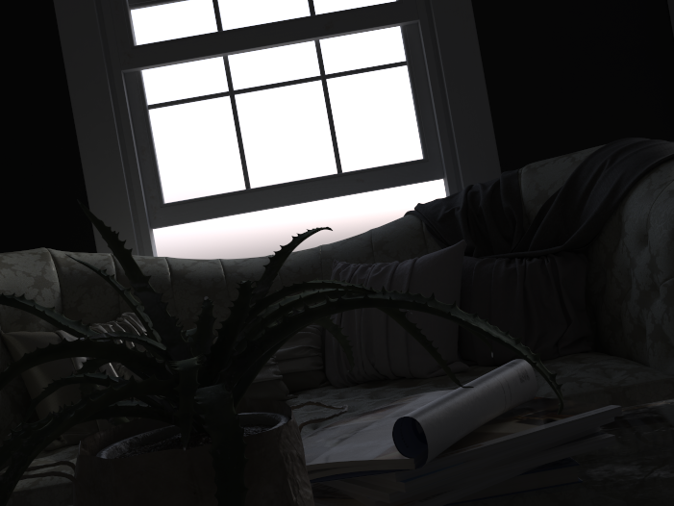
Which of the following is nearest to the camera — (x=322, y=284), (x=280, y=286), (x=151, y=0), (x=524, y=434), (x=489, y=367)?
(x=322, y=284)

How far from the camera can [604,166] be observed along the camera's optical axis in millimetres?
2900

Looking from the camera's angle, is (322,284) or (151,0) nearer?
(322,284)

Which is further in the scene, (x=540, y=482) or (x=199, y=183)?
(x=199, y=183)

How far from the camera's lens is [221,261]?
340 centimetres

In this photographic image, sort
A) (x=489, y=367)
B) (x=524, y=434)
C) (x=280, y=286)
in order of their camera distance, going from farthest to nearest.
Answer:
1. (x=280, y=286)
2. (x=489, y=367)
3. (x=524, y=434)

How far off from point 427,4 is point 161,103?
1294mm

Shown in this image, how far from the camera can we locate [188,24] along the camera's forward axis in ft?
12.7

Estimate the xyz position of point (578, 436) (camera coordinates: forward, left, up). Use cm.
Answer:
(104, -29, -22)

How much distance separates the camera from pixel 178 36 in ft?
12.7

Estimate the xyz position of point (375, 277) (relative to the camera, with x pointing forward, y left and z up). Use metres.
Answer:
(2.99, -0.13, -0.09)

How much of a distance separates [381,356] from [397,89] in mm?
1549

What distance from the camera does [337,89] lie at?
3.94m

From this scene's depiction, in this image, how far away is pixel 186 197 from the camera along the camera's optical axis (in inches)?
154

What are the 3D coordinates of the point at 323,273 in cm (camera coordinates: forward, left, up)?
(329, 5, -8)

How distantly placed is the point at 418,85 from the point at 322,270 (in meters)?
1.13

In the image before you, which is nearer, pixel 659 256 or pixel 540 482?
pixel 540 482

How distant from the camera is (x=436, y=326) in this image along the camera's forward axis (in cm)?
285

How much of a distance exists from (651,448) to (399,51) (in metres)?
3.07

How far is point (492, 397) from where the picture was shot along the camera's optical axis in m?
1.01

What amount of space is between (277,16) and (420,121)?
81 centimetres

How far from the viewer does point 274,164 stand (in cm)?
392

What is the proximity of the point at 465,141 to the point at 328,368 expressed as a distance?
1.35 metres
